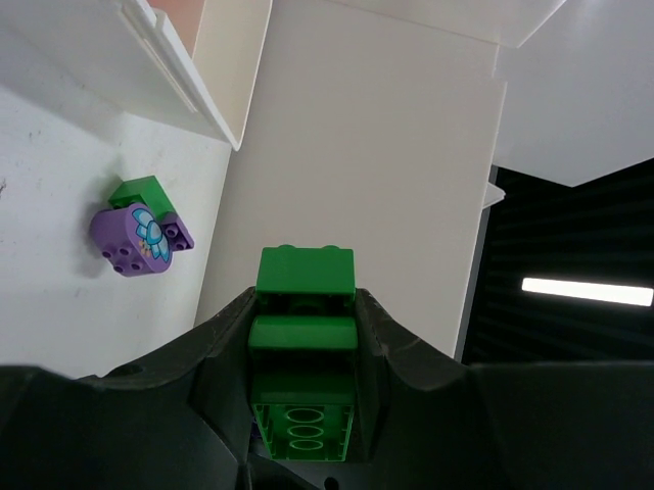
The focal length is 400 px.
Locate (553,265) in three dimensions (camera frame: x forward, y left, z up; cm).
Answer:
(348.6, -197.1, -13.3)

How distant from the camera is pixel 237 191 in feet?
2.627

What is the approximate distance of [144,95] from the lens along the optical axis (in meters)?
0.242

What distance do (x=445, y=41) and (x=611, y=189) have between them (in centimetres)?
292.9

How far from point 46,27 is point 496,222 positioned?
4.461m

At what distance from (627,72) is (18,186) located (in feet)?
3.740

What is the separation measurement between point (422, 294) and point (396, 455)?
808 mm

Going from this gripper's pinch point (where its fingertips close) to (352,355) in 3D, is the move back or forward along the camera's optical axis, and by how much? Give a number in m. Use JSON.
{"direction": "back", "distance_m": 0.031}

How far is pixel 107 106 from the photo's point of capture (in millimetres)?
293

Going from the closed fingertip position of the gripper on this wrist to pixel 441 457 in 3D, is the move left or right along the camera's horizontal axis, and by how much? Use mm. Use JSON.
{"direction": "right", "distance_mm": 21}

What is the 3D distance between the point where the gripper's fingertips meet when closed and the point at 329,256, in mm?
20

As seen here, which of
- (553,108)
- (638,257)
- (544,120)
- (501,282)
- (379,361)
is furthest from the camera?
(501,282)

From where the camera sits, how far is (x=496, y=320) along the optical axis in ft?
13.212

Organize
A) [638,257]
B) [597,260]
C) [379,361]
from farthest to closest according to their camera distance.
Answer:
[597,260] > [638,257] > [379,361]

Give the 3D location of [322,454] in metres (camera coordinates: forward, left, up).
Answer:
(0.152, 0.003, -0.078)

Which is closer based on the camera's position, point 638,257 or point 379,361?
point 379,361

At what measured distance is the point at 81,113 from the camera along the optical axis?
0.263 metres

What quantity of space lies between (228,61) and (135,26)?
20.3 cm

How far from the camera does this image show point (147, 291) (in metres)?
0.461

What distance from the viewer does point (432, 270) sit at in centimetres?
85.6

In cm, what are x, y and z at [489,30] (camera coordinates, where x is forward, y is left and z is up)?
(83.0, -33.8, 46.3)

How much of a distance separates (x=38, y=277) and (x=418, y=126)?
2.496 ft

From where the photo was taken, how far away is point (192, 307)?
70.8 centimetres

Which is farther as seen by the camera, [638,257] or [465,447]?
[638,257]

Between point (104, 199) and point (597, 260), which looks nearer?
point (104, 199)

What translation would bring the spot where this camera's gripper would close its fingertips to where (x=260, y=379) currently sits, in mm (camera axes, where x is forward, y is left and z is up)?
(-29, 15, -23)

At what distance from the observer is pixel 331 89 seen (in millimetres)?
826
